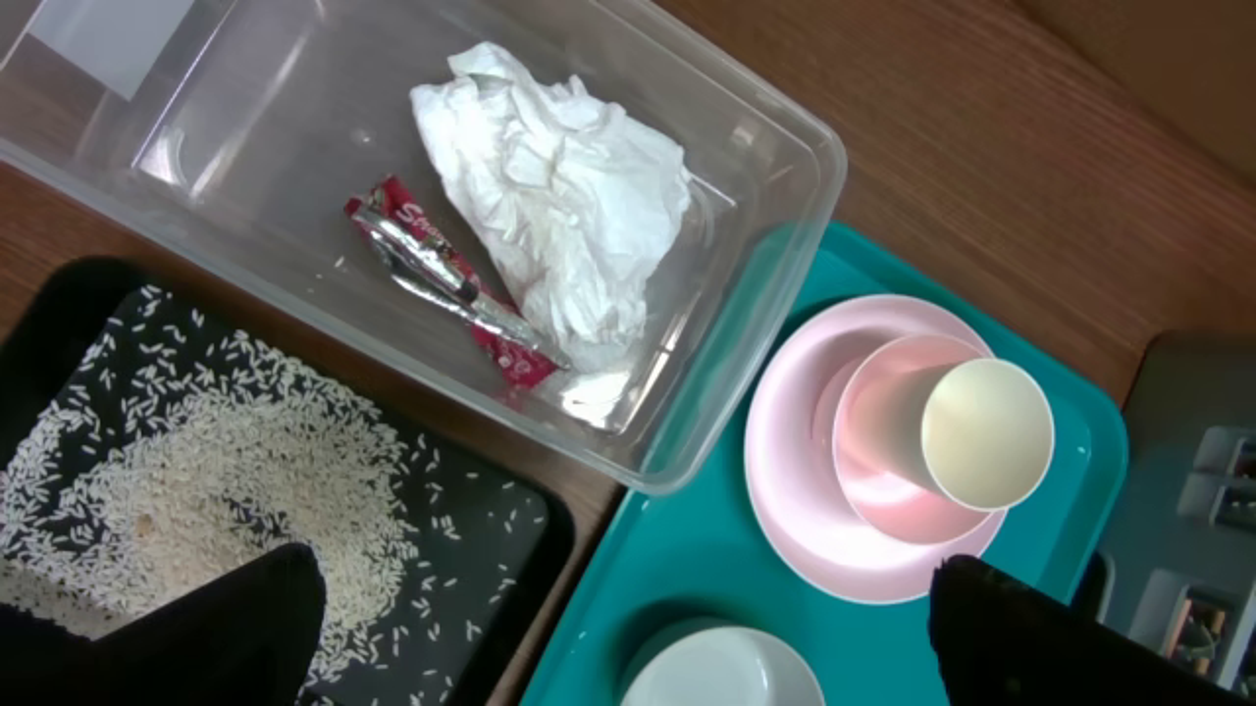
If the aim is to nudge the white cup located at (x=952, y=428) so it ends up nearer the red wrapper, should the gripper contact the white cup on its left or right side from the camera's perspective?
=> right
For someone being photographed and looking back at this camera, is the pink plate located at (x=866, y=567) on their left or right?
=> left
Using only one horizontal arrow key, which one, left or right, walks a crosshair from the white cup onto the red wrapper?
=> left
